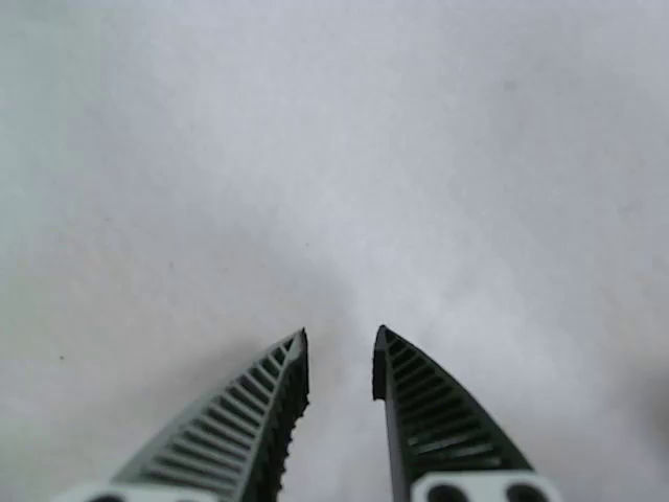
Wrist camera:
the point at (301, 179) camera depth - 149 millimetres
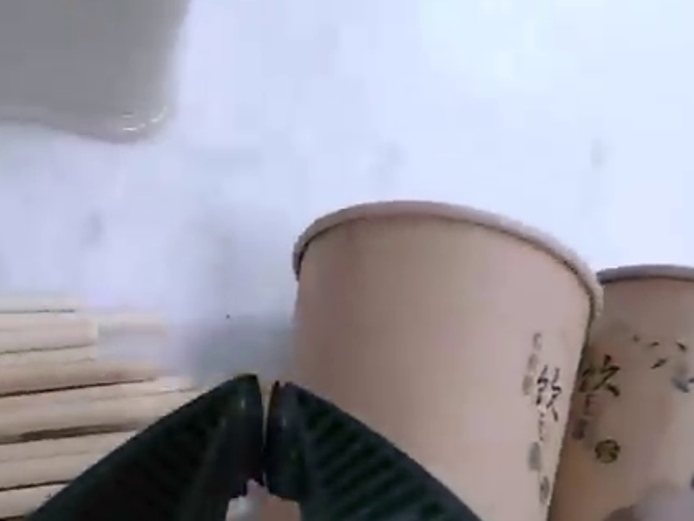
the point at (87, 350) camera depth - 179 millimetres
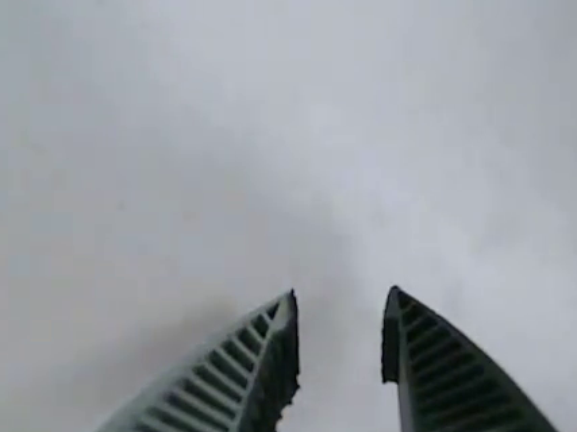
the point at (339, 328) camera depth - 144 millimetres
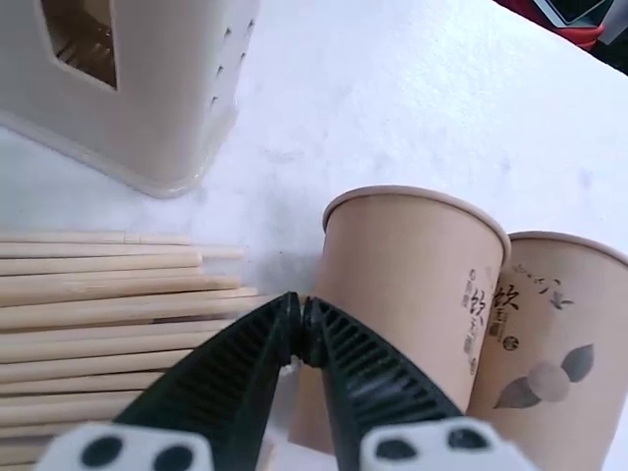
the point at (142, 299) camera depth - 165 millimetres
